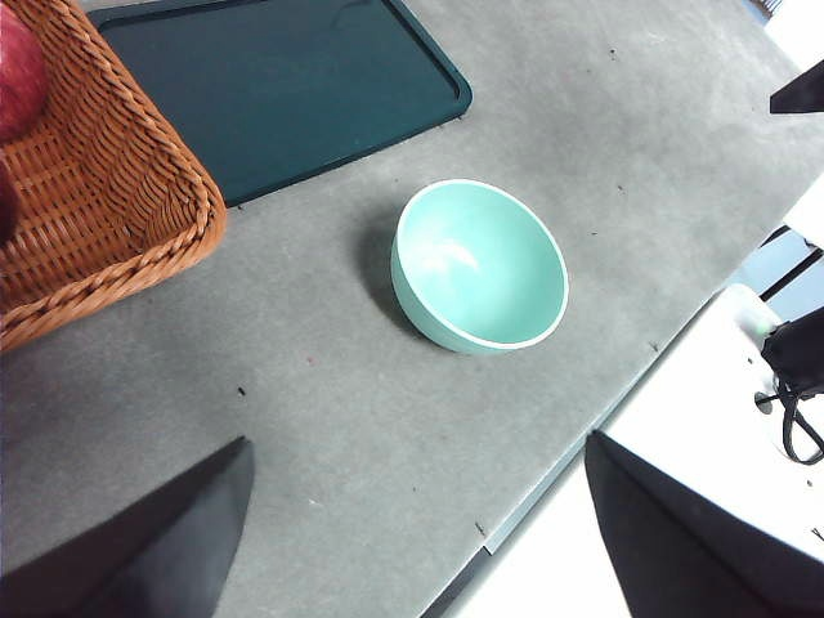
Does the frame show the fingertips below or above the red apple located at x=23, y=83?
below
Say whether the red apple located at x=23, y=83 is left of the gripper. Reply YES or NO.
YES
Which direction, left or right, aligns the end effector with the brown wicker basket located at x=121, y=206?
left
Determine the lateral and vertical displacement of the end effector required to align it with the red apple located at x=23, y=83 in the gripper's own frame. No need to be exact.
20 centimetres left, 7 centimetres up
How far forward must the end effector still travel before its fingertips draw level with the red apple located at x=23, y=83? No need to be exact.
about 20 centimetres
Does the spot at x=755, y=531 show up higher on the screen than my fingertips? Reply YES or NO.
NO
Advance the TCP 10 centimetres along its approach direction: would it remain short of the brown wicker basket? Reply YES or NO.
YES
